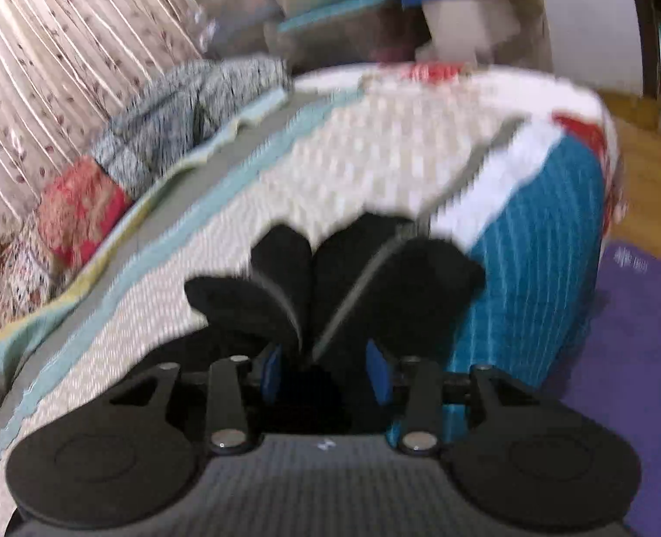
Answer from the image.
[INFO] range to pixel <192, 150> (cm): 66.4
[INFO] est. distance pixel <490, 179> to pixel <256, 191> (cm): 30.2
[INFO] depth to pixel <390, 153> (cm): 34.1
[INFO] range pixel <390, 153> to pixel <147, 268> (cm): 38.1
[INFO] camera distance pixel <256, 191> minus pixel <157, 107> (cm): -24.4
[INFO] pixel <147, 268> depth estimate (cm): 44.0
